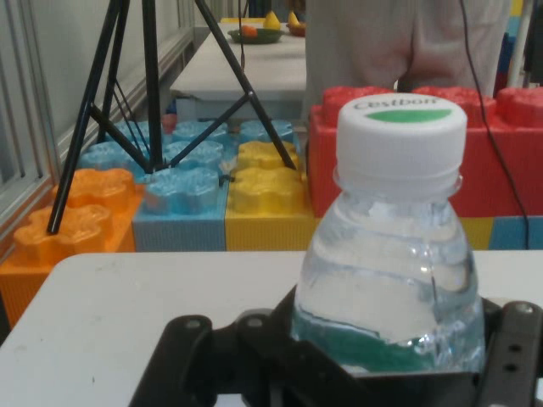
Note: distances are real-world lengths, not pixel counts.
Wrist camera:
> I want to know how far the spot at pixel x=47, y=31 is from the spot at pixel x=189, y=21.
165.1 cm
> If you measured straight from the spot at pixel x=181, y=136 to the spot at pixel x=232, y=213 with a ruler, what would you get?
32.3 cm
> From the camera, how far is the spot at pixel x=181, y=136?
110.8 cm
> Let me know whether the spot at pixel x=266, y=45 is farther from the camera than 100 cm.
yes
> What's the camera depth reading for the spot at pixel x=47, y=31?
104.9 cm
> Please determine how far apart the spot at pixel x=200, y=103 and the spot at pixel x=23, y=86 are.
50.3 cm
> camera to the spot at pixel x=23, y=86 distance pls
82.5 cm
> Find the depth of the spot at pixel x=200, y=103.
127.4 cm
